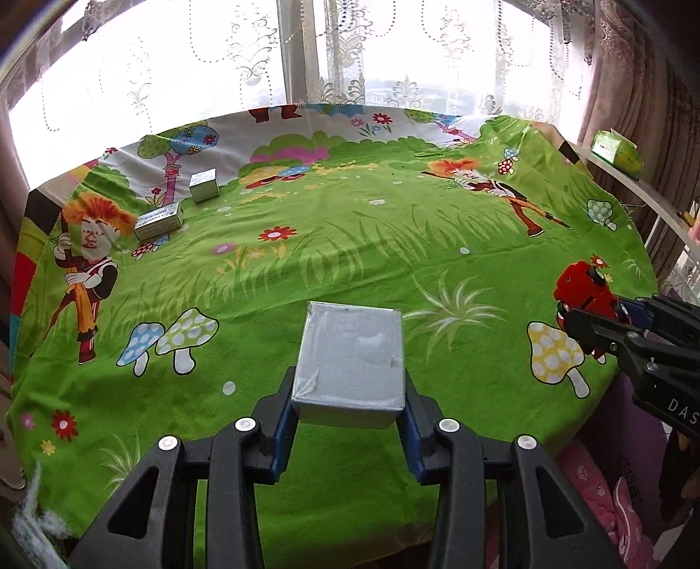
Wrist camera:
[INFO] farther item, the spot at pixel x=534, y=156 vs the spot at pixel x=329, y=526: the spot at pixel x=534, y=156
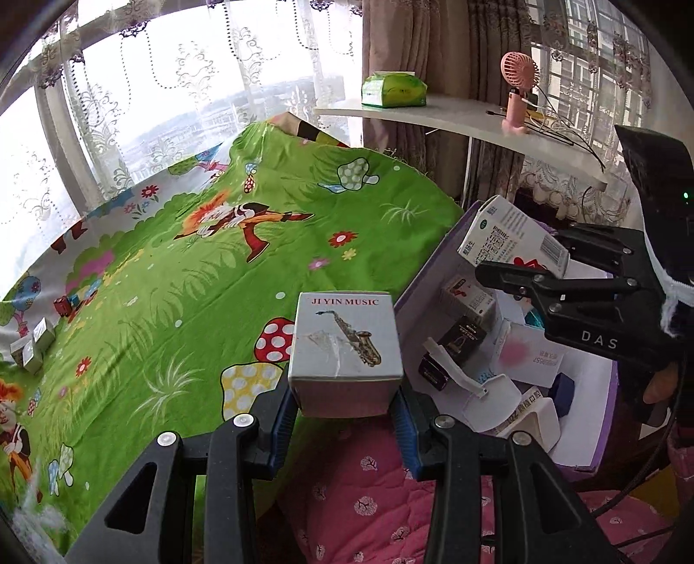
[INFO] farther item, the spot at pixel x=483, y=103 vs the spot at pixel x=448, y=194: the spot at pixel x=448, y=194
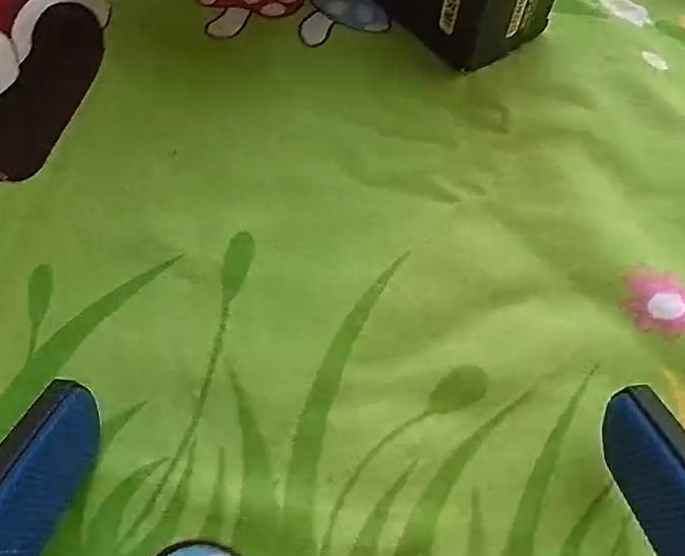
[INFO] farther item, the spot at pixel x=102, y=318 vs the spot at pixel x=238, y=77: the spot at pixel x=238, y=77
